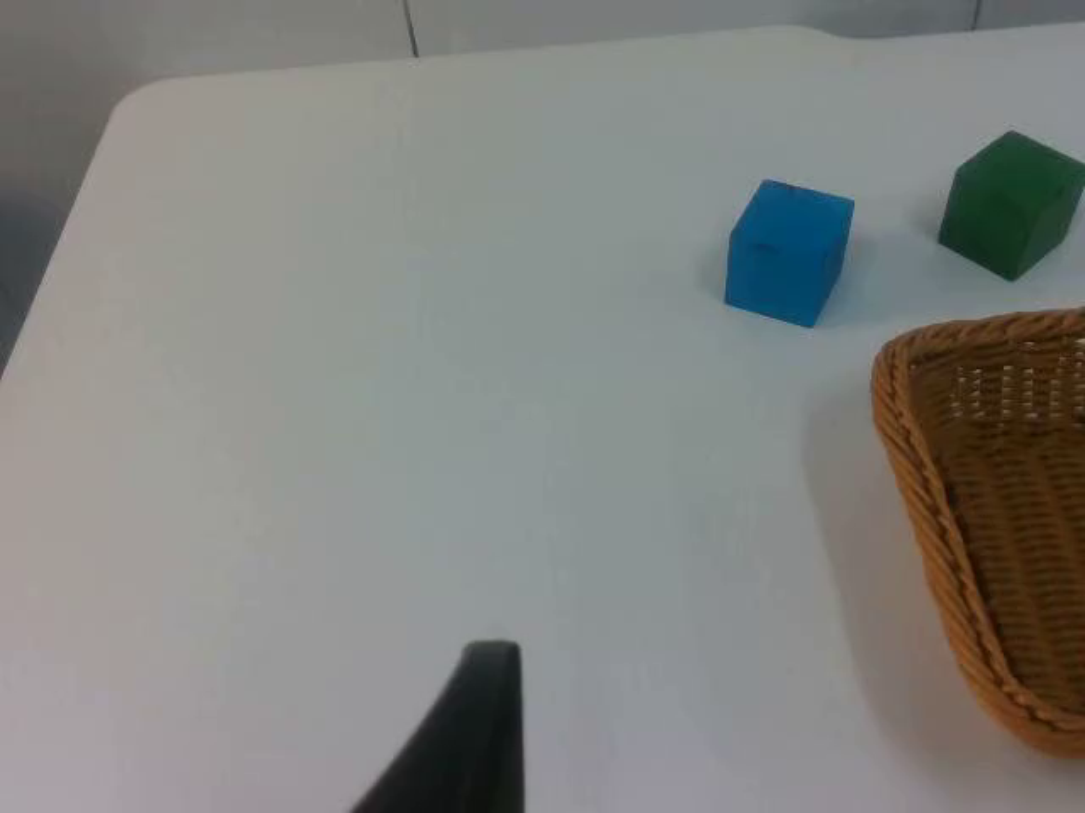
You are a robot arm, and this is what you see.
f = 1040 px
In the real world, how wide is the blue cube at pixel (789,251) in mm? Format: JSON
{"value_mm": 62}
I'd like the distance from the camera to the green cube at pixel (1009,205). Report lengths in mm. Format: JSON
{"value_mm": 530}
please estimate depth for the blue cube at pixel (789,251)
Report lengths in mm. Format: JSON
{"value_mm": 517}
